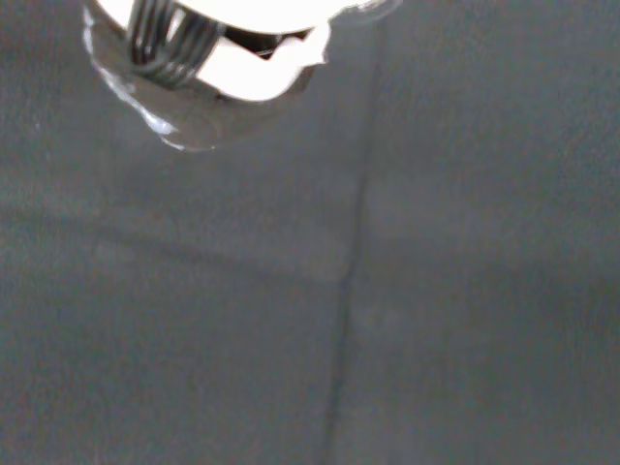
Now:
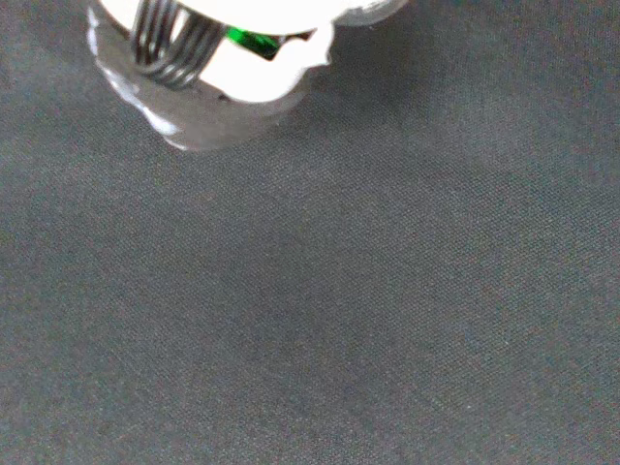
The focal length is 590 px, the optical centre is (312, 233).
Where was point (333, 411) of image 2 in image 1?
[119, 389]
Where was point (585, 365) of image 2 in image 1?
[267, 363]
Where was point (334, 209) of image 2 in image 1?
[131, 270]
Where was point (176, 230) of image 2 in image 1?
[28, 279]
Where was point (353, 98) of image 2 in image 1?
[148, 205]
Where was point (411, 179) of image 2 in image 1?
[179, 255]
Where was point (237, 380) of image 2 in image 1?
[60, 371]
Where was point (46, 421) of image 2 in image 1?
out of view
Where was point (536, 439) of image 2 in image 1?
[235, 404]
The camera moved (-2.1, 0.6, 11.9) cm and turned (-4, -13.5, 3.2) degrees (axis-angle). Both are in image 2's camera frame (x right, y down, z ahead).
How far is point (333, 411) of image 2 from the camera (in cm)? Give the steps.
Same point in image 1: (119, 389)
Lens distortion: small
Corrected for the turn = (119, 389) rotated by (4, 13.5, -3.2) degrees = (273, 346)
Parallax in y = 346 - 411 = -65 px
Pixels from centre = 346 - 233 = 113 px
Depth = (focal length * move down - pixels from centre * move ahead) / parallax = (590 * 0.6 - 113 * 11.9) / (-65) = (354 - 1344.7) / (-65) = -990.7 / (-65) = 15.2 cm
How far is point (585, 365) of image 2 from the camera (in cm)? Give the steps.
Same point in image 1: (267, 363)
Lens distortion: small
Corrected for the turn = (267, 363) rotated by (4, 13.5, -3.2) degrees = (413, 320)
Parallax in x = 413 - 585 = -172 px
Pixels from centre = 413 - 312 = 101 px
Depth = (focal length * move right - pixels from centre * move ahead) / parallax = (590 * (-2.1) - 101 * 11.9) / (-172) = (-1239 - 1201.9) / (-172) = -2440.9 / (-172) = 14.2 cm
